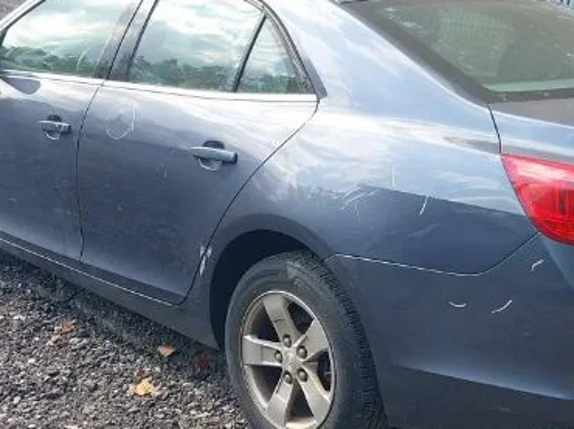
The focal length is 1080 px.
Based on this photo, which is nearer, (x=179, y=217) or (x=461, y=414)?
(x=461, y=414)

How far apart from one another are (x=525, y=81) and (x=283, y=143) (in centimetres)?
83

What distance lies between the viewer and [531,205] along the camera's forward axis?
3.00 metres

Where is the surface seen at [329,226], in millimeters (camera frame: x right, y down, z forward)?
(135, 40, 3395)

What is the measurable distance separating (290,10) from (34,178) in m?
1.53

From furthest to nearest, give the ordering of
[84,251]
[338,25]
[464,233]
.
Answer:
[84,251]
[338,25]
[464,233]

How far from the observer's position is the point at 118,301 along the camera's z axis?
449cm

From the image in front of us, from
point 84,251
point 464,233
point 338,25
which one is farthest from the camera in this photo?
point 84,251

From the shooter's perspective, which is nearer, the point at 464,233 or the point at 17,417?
the point at 464,233

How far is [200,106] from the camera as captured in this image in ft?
13.2

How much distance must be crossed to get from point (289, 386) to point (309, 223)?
61 cm

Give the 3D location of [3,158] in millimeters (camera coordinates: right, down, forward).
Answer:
(-1287, -252, 5006)

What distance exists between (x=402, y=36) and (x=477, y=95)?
45 cm

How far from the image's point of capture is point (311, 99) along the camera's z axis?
368 centimetres

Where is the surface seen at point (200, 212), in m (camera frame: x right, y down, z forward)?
(-0.31, 0.00, 3.90)

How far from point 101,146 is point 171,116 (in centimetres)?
42

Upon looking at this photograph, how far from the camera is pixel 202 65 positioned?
4.16 metres

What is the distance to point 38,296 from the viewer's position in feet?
17.5

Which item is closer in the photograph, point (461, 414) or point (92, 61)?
point (461, 414)

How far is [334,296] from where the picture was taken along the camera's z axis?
3.43 metres

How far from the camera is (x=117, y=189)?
4301mm

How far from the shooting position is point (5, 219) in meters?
5.09

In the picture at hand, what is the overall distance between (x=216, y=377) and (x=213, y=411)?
310mm
